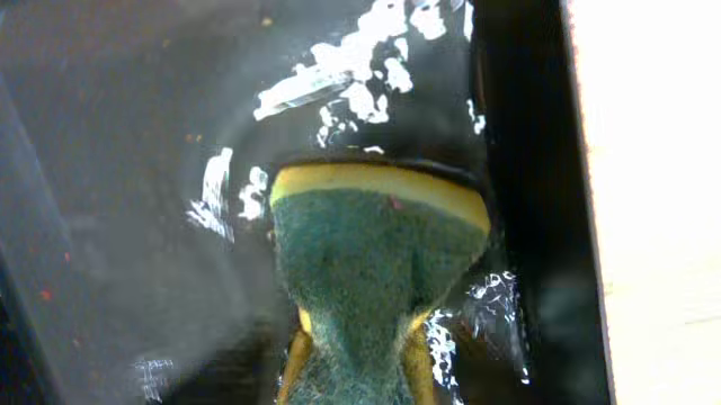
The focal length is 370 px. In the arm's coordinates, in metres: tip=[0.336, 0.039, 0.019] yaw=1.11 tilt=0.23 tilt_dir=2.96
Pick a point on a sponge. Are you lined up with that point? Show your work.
Sponge: pixel (384, 226)
Where the gripper would land: (362, 290)
Gap right in the picture ≈ 0.007 m
Gap up in the picture ≈ 0.029 m
Picture right, in the arm's axes = (cos(yaw), sin(yaw)) = (cos(1.11), sin(1.11)) = (0.445, 0.896)
Picture up, in the arm's axes = (-sin(yaw), cos(yaw)) = (-0.896, 0.445)
Move = gap right × picture right + gap up × picture up = 0.007 × (0.445, 0.896) + 0.029 × (-0.896, 0.445) = (-0.023, 0.019) m
Goal = tip + move = (0.336, 0.039) + (-0.023, 0.019) = (0.313, 0.058) m
Distance to move = √((-0.023)² + 0.019²) = 0.030 m
Lined up (within 0.02 m)? 0.030 ≥ 0.02, so no
